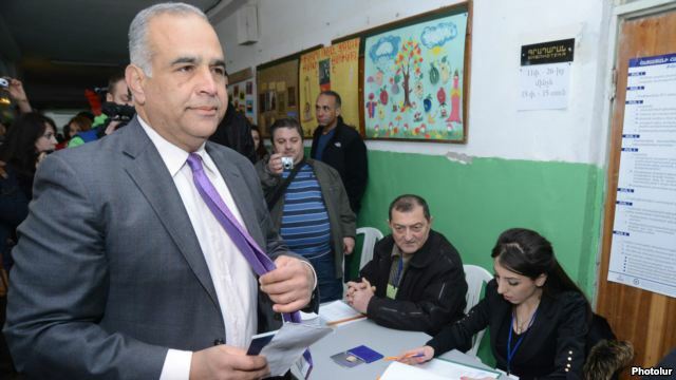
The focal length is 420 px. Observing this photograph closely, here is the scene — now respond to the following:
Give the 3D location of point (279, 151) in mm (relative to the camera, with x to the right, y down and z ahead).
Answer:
(-411, -270, 2971)

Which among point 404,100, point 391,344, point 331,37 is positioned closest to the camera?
point 391,344

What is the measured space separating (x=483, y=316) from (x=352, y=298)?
600mm

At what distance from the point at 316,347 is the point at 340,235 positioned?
1.28 metres

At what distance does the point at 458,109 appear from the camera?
8.43 feet

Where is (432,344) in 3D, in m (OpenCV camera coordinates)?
(0.37, 0.61, 1.67)

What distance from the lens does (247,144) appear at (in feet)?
10.0

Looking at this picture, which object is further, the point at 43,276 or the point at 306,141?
the point at 306,141

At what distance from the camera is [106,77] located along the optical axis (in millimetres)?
12281

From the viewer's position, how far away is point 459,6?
2506 mm

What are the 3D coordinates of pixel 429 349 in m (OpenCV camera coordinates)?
(0.34, 0.60, 1.60)

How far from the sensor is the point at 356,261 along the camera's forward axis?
3639 millimetres

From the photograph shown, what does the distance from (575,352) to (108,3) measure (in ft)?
20.2

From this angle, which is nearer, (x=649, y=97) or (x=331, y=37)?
(x=649, y=97)

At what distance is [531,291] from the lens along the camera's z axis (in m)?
1.78

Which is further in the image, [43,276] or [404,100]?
[404,100]

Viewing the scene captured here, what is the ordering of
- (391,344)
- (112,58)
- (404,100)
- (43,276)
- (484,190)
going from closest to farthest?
(43,276) → (391,344) → (484,190) → (404,100) → (112,58)

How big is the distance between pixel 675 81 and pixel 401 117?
5.14 feet

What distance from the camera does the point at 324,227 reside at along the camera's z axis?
2.87 metres

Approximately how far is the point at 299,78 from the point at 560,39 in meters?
2.65

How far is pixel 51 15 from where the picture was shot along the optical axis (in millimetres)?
5914

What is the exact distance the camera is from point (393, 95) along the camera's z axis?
3.04 m

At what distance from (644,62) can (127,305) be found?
6.96ft
